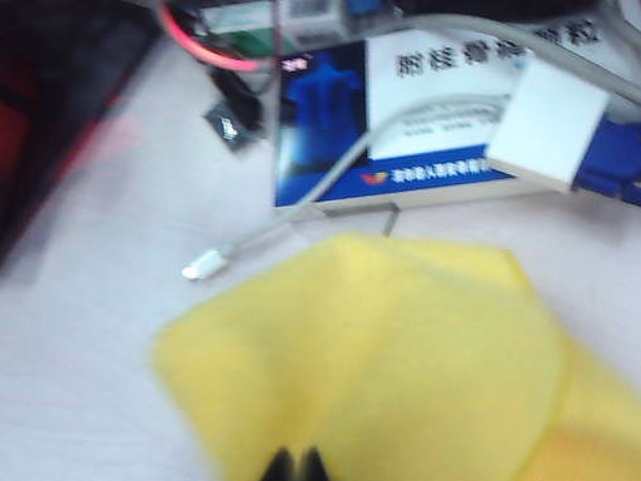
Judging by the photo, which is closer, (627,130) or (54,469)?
(627,130)

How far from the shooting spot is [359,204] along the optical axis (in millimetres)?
296

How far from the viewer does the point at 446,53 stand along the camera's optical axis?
0.973 feet

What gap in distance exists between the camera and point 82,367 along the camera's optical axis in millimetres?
335

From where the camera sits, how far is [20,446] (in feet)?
1.09

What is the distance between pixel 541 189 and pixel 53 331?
0.29 meters

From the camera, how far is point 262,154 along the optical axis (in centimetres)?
34.4

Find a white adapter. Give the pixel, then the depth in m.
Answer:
[556,125], 0.250 m

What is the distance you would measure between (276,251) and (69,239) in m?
0.14

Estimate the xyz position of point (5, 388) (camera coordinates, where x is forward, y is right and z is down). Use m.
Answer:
(0.348, -0.185, 0.088)

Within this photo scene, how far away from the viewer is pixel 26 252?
378 mm

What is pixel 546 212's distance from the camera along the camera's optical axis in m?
0.28

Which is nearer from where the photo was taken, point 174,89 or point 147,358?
point 147,358

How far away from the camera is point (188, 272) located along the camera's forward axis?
31.6 centimetres

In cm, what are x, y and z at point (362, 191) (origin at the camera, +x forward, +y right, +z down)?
(28.9, 2.1, -2.5)

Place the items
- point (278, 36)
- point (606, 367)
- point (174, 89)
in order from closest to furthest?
point (606, 367)
point (278, 36)
point (174, 89)

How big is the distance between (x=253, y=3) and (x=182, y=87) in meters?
0.07

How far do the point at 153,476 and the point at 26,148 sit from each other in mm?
229
